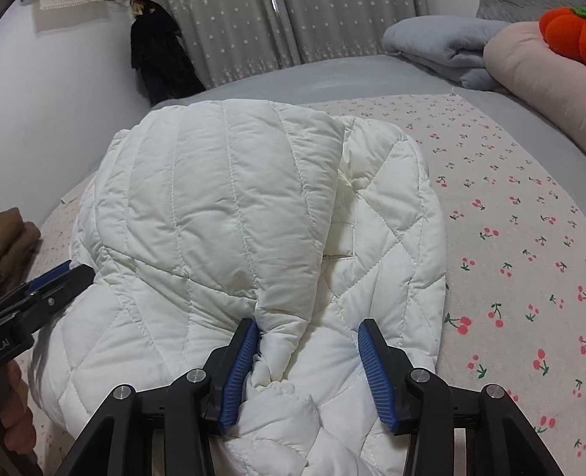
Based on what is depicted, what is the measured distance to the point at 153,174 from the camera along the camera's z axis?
134mm

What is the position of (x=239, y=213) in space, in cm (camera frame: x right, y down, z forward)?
(-2.4, -1.1, 11.7)

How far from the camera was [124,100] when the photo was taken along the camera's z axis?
1.484m

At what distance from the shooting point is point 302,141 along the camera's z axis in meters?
0.129

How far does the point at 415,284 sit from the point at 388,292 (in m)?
0.013

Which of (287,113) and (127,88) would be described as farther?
(127,88)

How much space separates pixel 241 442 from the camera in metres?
0.064

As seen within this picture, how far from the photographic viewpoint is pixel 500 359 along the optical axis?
0.318ft

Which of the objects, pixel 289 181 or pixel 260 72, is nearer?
pixel 289 181

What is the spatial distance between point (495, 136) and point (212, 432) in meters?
0.426

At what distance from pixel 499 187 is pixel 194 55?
7.655ft

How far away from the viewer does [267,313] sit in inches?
4.33

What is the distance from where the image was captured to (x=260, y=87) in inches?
31.20

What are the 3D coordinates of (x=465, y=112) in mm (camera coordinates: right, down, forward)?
(291, -227, 341)

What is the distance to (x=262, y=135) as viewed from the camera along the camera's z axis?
129 mm

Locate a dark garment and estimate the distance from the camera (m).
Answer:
(159, 58), 1.456 m

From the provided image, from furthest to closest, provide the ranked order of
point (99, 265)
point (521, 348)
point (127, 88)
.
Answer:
point (127, 88)
point (99, 265)
point (521, 348)

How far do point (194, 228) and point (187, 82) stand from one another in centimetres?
223.4
